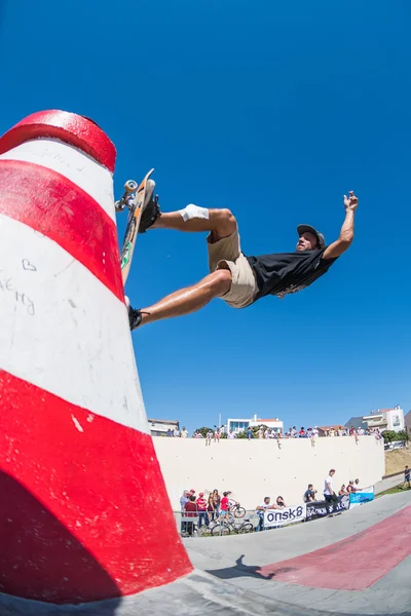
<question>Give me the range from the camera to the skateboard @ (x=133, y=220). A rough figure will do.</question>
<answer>2.8m</answer>
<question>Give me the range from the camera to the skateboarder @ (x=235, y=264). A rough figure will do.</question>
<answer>3.3m</answer>
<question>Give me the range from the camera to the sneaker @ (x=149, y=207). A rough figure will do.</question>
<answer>3.0m</answer>
